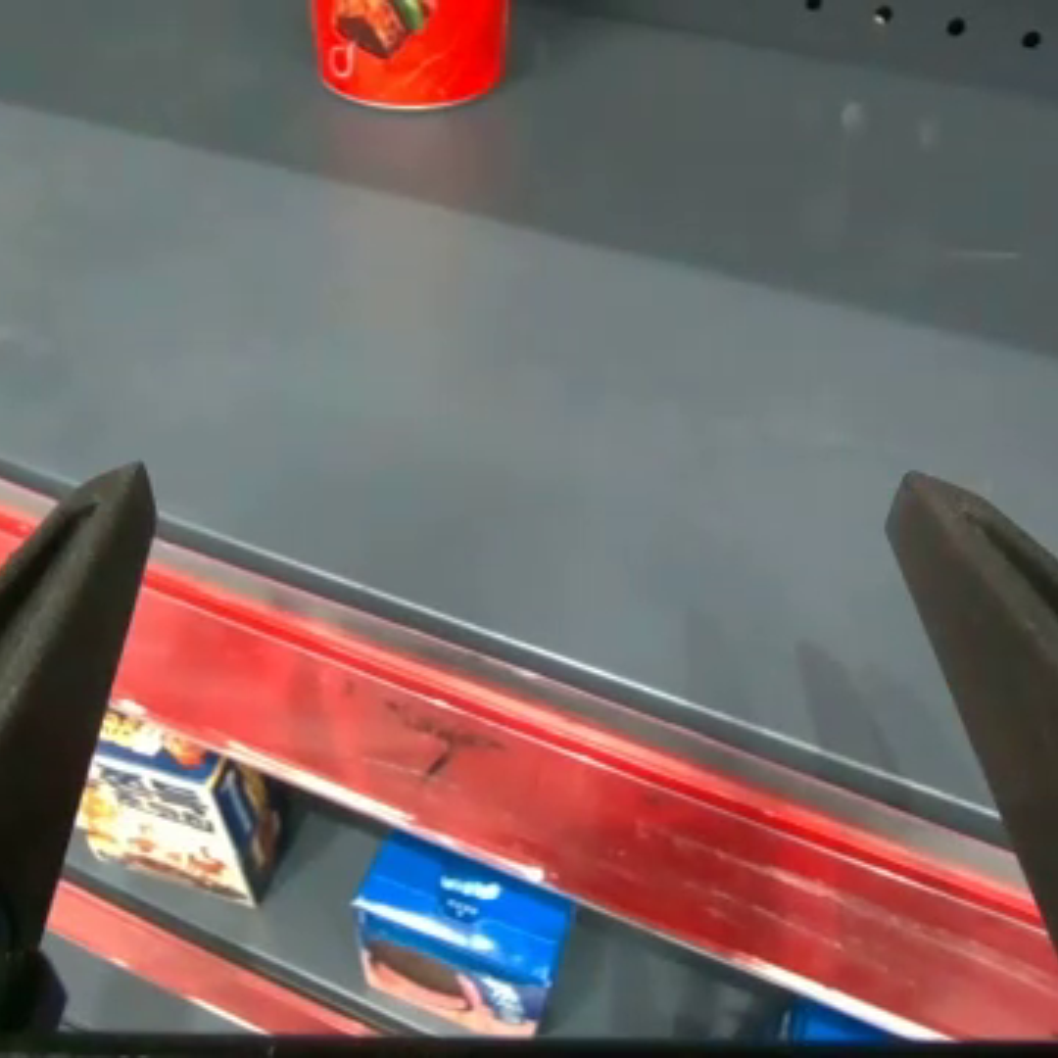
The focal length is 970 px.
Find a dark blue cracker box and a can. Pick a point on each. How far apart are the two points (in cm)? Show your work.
Dark blue cracker box: at (459, 927), depth ≈ 39.6 cm
Can: at (409, 48), depth ≈ 28.5 cm
Gap across the image ≈ 30.7 cm
Depth gap = 39.6 - 28.5 = 11.1 cm
Distance = √(gap across the image² + depth gap²) = √(30.7² + 11.1²) = 32.6 cm
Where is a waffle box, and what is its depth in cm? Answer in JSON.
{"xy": [180, 821], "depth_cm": 44.1}
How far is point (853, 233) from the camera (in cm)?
25.0
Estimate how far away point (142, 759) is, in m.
0.419
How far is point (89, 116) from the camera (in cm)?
28.5
